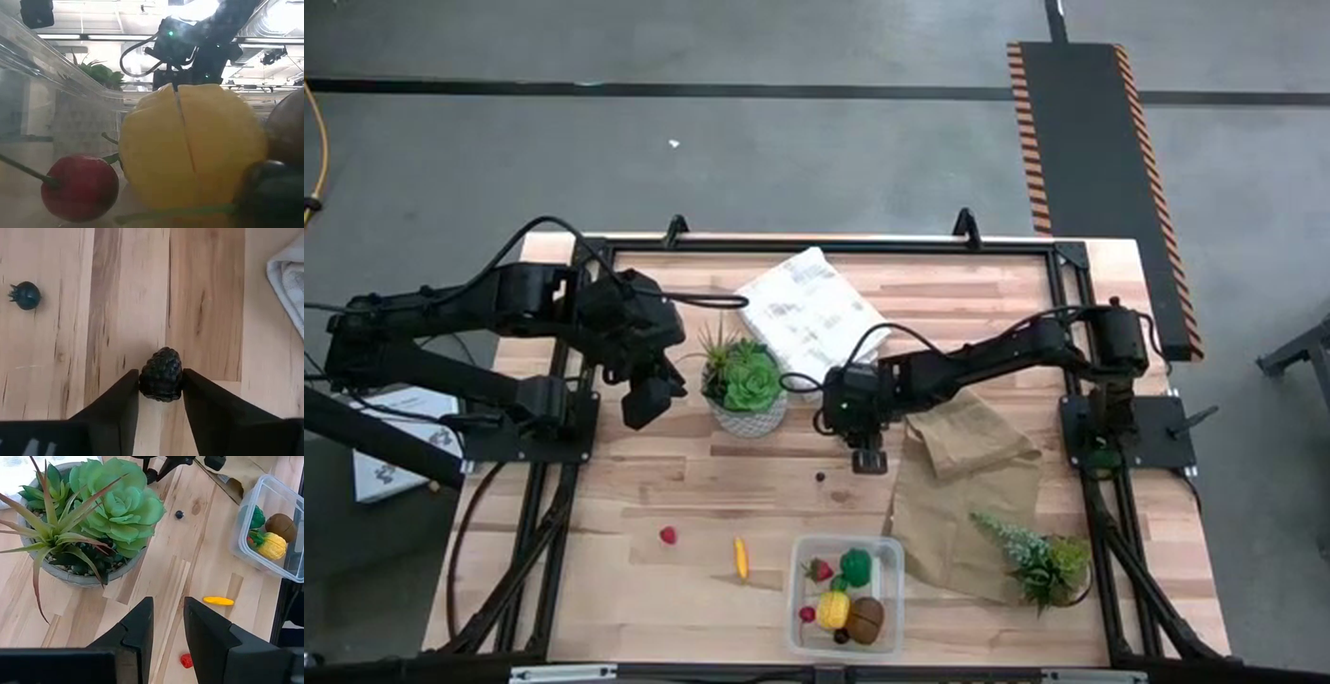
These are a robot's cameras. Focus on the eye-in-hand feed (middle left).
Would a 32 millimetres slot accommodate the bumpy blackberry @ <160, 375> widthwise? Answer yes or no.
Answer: Yes.
